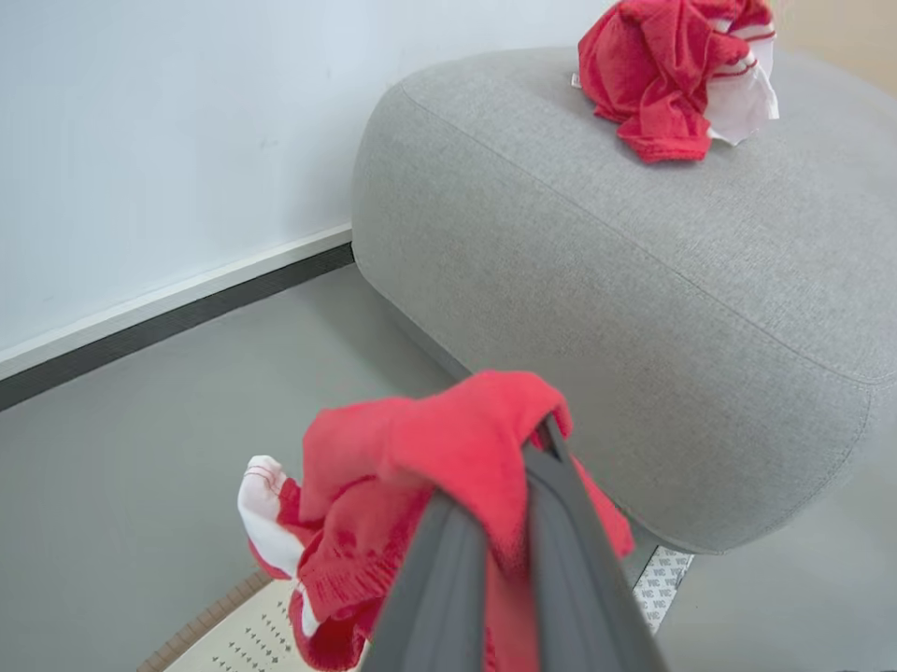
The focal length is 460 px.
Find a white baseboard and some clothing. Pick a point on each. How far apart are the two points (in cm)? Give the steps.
White baseboard: pixel (7, 362), depth ≈ 43.6 cm
Clothing: pixel (676, 54), depth ≈ 33.4 cm
Gap in the image plane ≈ 67.4 cm
Depth gap = 43.6 - 33.4 = 10.2 cm
Straight-line distance = √(gap in the image plane² + depth gap²) = √(67.4² + 10.2²) = 68.2 cm
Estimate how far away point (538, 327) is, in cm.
40.0
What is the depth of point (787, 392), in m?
0.308
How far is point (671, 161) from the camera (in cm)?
37.5
